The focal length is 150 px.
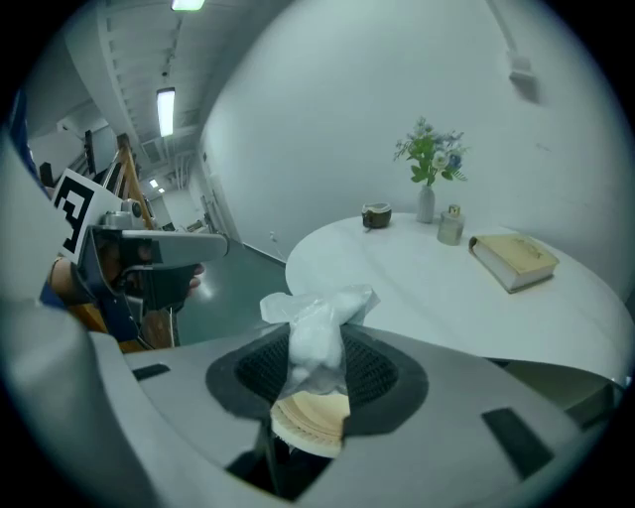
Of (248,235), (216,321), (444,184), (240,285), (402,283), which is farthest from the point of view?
(248,235)

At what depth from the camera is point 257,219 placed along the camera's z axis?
5.459 ft

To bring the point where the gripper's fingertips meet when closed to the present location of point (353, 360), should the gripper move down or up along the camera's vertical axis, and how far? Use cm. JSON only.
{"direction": "down", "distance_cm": 1.9}

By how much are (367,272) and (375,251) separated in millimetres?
88

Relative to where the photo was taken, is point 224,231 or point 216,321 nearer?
point 216,321

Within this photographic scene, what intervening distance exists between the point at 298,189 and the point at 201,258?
960 millimetres

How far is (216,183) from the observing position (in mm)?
2224

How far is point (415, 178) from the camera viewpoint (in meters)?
0.411

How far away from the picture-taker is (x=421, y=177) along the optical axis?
393mm

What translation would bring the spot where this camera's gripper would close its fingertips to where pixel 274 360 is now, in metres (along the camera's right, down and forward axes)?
(-0.021, 0.017, -0.024)

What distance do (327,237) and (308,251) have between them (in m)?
0.097

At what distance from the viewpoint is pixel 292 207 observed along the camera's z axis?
1123 mm

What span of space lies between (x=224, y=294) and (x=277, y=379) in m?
1.776

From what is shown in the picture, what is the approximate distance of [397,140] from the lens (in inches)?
18.78

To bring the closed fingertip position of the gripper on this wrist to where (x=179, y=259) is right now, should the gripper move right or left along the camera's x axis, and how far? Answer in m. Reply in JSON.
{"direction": "left", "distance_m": 0.120}

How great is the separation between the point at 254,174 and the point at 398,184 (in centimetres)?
126.3

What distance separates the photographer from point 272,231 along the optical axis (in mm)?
1537

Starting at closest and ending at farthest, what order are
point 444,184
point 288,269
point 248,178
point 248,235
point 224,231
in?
point 288,269
point 444,184
point 248,178
point 248,235
point 224,231

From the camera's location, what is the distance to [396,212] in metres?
0.630

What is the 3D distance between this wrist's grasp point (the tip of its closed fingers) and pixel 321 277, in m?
0.219

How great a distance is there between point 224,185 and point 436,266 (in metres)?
2.609

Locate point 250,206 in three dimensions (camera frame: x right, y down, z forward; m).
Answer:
(-0.787, -0.531, 1.645)

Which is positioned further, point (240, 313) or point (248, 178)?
point (248, 178)

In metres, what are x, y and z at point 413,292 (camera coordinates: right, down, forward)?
(0.172, 0.073, 0.238)

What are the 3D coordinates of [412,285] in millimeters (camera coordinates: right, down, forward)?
(179, 63, 252)

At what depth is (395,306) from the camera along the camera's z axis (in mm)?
223

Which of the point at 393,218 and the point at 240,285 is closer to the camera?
the point at 393,218
